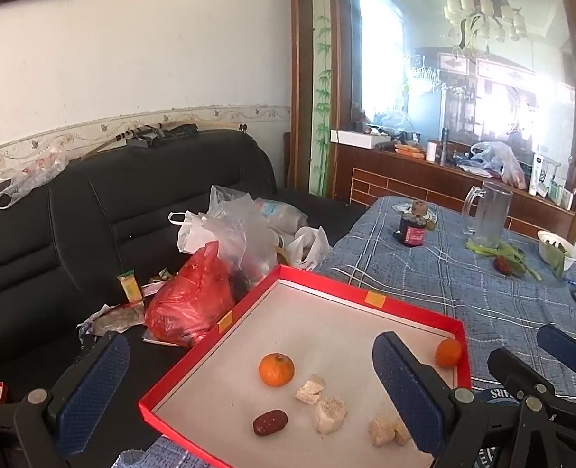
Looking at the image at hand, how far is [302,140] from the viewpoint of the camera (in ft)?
5.10

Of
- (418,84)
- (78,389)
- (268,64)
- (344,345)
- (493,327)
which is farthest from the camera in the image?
(268,64)

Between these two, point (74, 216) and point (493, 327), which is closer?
point (493, 327)

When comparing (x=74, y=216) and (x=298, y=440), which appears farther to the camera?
(x=74, y=216)

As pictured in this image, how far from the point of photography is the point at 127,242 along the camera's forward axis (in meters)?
0.85

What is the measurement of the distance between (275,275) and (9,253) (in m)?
0.78

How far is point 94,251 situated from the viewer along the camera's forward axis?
75.1 cm

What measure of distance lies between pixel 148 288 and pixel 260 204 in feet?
1.71

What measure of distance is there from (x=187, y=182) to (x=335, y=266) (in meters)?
0.79

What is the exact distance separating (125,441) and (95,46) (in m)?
1.26

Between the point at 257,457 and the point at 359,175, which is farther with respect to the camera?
the point at 359,175

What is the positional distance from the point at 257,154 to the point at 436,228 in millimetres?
915

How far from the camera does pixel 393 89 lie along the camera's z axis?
4.294ft

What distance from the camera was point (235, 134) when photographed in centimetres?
126.4

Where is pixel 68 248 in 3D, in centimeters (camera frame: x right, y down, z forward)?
(-64.4, 3.6, 68.9)

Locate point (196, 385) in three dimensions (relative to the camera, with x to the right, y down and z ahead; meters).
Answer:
(-0.076, 0.130, 0.218)

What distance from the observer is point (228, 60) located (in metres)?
1.28

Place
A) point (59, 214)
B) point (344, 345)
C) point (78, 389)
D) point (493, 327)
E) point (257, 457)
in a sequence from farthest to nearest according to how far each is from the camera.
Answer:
point (59, 214)
point (493, 327)
point (344, 345)
point (257, 457)
point (78, 389)

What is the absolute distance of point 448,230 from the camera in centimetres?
63.3

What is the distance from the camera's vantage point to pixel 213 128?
1.32 m

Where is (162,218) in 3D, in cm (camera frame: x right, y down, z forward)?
(-43.1, -5.7, 94.6)

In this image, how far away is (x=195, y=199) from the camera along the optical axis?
41.83 inches

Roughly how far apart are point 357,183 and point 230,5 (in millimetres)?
1126
